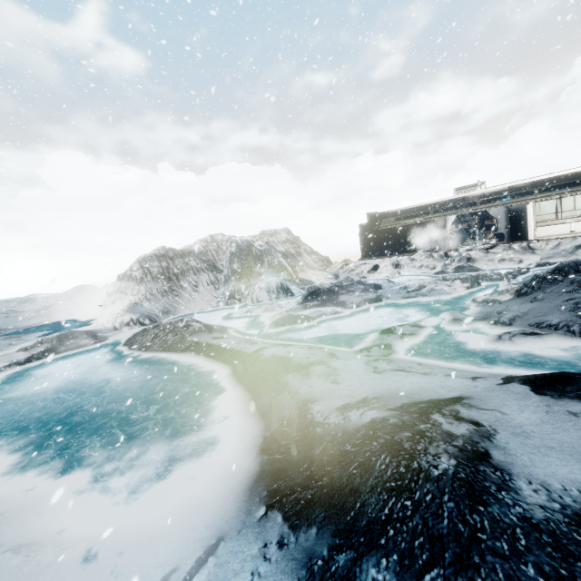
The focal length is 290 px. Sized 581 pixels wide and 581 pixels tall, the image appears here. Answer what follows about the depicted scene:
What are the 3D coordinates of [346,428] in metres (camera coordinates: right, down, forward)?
(0.83, 2.04, 4.30)

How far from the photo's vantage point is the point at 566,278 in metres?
9.06

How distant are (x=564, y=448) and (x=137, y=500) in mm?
5700

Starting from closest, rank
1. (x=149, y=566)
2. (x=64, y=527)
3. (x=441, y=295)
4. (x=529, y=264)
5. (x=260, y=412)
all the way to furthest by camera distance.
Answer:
(x=149, y=566) < (x=64, y=527) < (x=260, y=412) < (x=441, y=295) < (x=529, y=264)

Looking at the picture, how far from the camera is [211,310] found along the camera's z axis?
20.0 m

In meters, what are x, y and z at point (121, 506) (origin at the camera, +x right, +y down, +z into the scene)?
(-2.55, 3.24, 4.37)

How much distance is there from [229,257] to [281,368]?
19.1m

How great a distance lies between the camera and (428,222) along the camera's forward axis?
25.7 meters

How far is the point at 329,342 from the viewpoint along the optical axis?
10.1 metres

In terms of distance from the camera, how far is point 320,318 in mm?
12875

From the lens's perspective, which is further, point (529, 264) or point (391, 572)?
point (529, 264)

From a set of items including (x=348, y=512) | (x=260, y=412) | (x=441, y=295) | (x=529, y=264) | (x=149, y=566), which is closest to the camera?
(x=348, y=512)

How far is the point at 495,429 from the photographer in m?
3.58

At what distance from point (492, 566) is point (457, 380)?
358 centimetres

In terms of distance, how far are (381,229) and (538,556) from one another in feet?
94.3

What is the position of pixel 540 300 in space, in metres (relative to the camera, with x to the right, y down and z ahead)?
(7.64, 0.32, 8.88)

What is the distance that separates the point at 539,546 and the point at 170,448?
5.56 meters

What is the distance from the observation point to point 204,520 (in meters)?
3.72

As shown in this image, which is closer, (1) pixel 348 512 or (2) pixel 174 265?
(1) pixel 348 512

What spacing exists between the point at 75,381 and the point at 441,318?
1340 cm

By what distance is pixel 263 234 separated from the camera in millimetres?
30656

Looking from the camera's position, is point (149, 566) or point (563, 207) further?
point (563, 207)

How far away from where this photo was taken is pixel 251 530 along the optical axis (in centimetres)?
336
